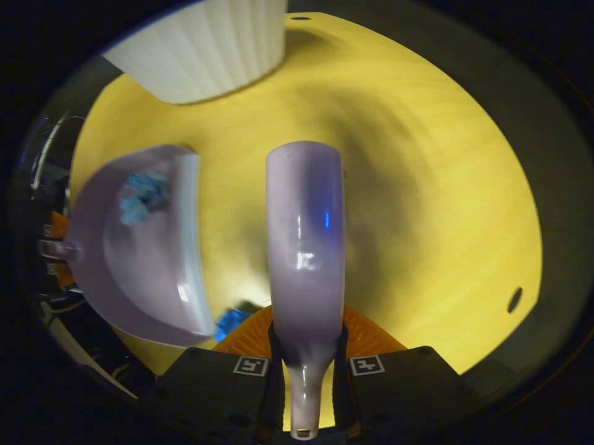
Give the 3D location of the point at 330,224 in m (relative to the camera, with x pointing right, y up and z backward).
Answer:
(0.015, -0.001, -0.088)

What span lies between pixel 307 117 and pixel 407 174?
0.390 ft

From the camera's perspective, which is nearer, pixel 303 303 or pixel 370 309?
pixel 303 303

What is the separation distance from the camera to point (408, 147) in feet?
0.562

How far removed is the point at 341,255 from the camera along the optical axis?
92mm

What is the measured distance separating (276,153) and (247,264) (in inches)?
5.08

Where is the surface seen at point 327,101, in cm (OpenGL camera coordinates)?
(3.0, 14.6, -17.3)

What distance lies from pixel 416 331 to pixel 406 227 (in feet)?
0.479

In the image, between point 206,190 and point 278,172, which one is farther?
point 206,190

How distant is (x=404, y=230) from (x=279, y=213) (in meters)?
0.137

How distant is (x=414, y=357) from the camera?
0.189ft

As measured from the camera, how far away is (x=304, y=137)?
0.570ft

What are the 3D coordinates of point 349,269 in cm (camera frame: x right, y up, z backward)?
(4.8, -4.9, -17.4)

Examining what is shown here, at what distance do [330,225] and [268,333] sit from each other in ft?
0.253

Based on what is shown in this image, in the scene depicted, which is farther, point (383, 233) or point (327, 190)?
point (383, 233)

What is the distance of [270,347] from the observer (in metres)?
0.083

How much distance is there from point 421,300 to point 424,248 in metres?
0.067

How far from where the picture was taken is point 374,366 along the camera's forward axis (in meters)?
0.058

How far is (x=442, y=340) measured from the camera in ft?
0.551

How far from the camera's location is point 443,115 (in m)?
0.167

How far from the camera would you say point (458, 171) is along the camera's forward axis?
170 millimetres
